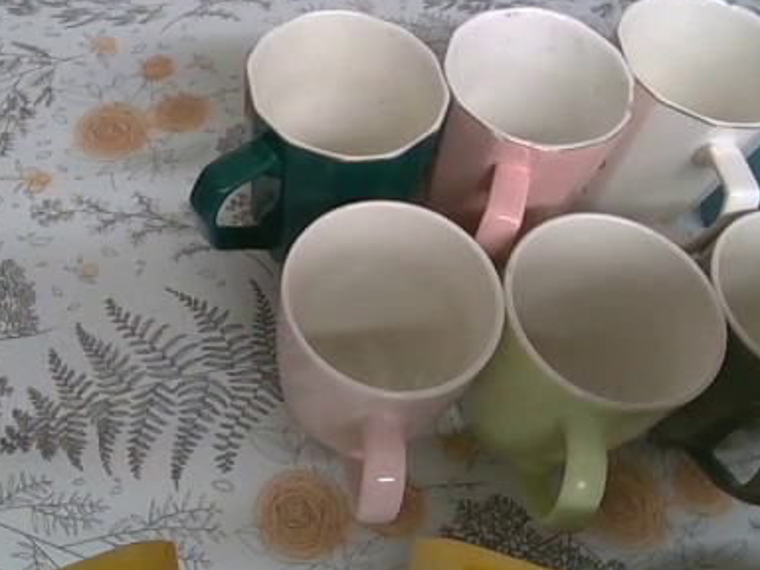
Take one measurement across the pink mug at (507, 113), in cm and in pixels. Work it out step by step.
True size ≈ 7.8 cm
Edge pixels: (446, 63), (587, 179)
Size in pixels = √((587 - 446)² + (179 - 63)²) = 183 px
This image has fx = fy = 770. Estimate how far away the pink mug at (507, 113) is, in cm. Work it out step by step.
Depth = focal length · true size / size in pixels = 770 · 7.8 / 183 = 32.8 cm
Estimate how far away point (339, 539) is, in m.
0.333
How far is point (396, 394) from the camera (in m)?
0.257
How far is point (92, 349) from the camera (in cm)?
37.0
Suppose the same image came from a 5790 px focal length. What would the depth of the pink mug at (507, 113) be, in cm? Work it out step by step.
Depth = focal length · true size / size in pixels = 5790 · 7.8 / 183 = 246.8 cm
